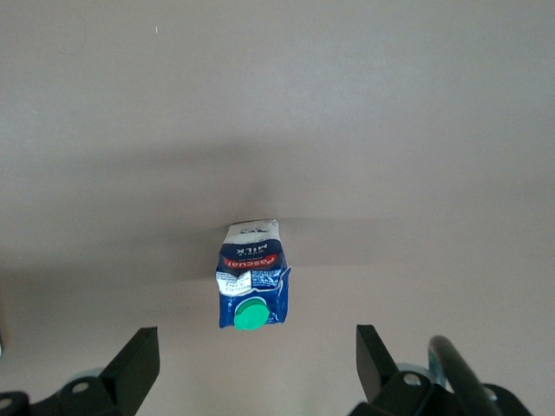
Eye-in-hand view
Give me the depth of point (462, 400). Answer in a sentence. It's 0.098 metres away.
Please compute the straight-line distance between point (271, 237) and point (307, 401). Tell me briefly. About 0.374 metres.
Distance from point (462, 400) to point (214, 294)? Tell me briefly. Just about 0.475 metres.
